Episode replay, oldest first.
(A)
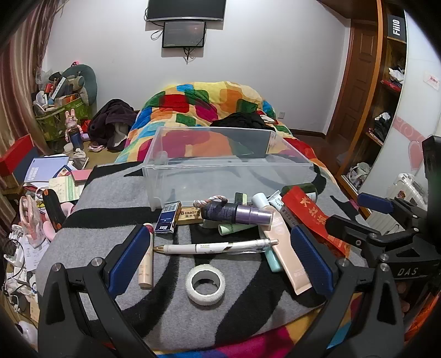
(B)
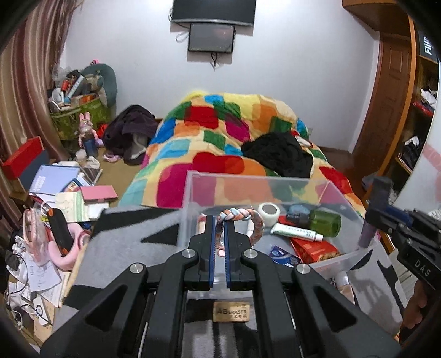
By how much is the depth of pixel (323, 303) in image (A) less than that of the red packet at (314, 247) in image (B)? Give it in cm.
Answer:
7.5 cm
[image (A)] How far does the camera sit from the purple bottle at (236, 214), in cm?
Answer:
roughly 19.6 cm
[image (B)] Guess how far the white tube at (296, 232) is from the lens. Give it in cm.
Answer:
roughly 22.7 cm
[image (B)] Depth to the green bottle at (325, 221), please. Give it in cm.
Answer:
roughly 22.4 cm
